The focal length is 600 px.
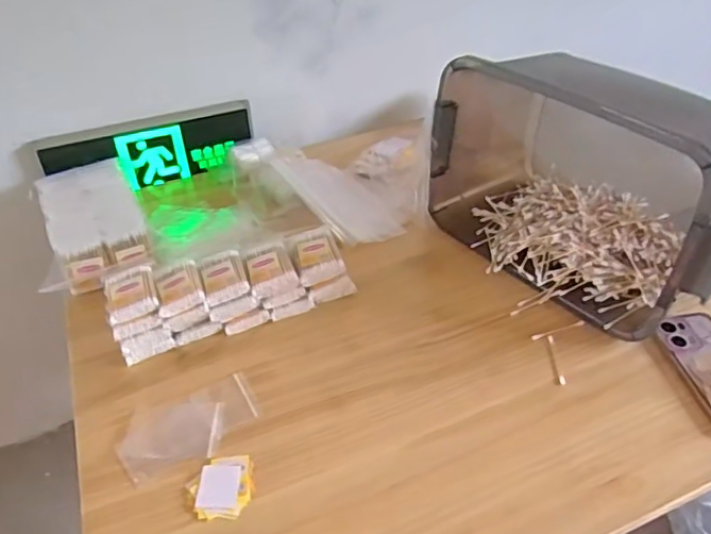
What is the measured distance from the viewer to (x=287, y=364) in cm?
71.6

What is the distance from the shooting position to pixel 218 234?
875 millimetres

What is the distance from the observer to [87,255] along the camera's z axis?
0.784 m

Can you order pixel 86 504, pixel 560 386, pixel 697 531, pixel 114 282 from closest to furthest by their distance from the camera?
pixel 86 504
pixel 560 386
pixel 114 282
pixel 697 531

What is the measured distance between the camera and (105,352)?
0.729 m

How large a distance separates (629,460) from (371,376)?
0.925ft

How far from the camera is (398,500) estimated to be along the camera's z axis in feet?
1.930

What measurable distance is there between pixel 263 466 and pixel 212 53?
0.711 m

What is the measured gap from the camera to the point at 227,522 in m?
0.569

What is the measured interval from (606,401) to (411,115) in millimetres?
713

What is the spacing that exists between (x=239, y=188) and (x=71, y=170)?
25.5cm

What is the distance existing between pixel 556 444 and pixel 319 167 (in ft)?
1.992

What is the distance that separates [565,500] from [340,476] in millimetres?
217

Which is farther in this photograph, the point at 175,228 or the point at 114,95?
the point at 114,95

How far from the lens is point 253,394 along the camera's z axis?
0.682m

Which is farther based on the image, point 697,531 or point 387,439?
point 697,531

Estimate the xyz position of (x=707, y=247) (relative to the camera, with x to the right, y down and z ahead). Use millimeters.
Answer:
(368, -21, 628)

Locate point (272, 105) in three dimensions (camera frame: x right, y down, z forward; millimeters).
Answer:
(-144, -279, 1042)

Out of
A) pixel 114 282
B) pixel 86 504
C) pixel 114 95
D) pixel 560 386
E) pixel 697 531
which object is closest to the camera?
pixel 86 504

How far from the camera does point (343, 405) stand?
671 mm

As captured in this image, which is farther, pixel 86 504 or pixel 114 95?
pixel 114 95

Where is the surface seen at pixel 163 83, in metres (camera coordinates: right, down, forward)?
(-0.348, -0.332, 1.087)

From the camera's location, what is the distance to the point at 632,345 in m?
0.703
